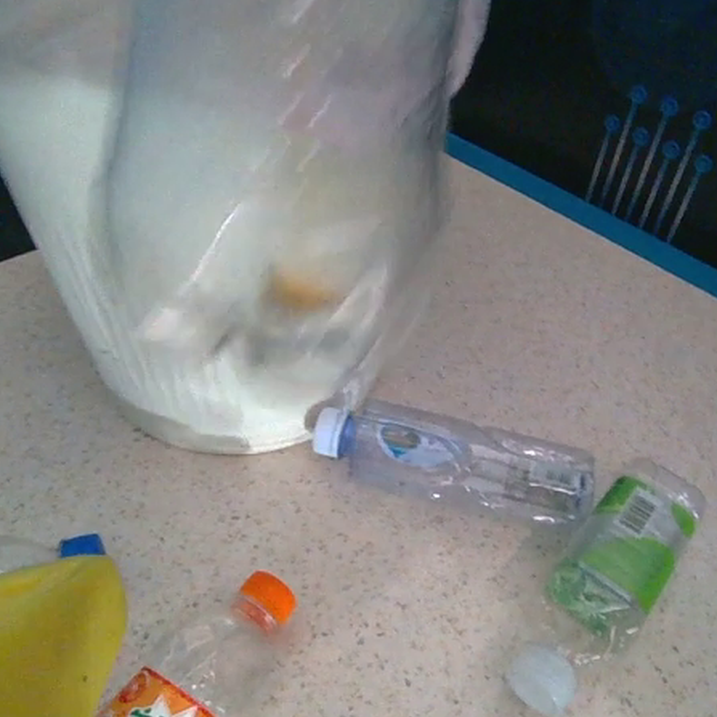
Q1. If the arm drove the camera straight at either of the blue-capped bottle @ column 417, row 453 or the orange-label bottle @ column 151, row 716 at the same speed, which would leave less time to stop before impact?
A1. The orange-label bottle.

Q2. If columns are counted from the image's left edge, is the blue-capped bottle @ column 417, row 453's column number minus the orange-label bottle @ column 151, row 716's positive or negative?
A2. Positive.

